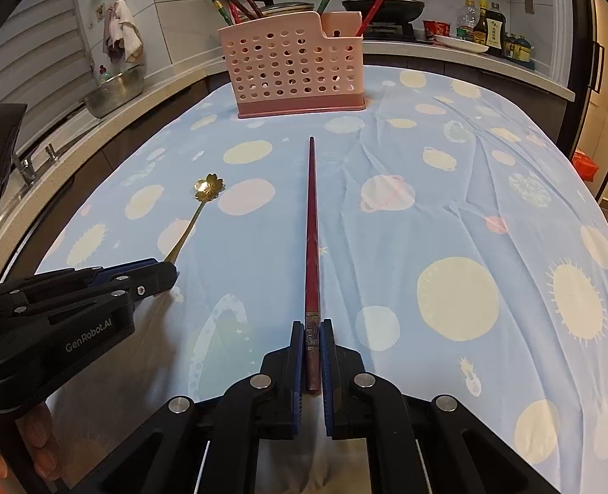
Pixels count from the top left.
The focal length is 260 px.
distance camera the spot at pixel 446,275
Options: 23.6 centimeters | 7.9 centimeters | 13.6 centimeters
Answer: 13.6 centimeters
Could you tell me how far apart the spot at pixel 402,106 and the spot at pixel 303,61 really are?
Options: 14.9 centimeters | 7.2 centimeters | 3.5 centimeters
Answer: 14.9 centimeters
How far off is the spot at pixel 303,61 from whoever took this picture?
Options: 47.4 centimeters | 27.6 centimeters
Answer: 27.6 centimeters
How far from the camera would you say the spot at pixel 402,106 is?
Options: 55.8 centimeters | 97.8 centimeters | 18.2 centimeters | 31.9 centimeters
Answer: 31.9 centimeters
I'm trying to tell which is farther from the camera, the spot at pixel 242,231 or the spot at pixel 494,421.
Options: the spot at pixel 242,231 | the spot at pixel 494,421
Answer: the spot at pixel 242,231
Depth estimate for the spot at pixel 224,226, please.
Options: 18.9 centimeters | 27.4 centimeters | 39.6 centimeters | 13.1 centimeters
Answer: 18.9 centimeters
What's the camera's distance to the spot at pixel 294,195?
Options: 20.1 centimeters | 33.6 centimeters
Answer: 20.1 centimeters
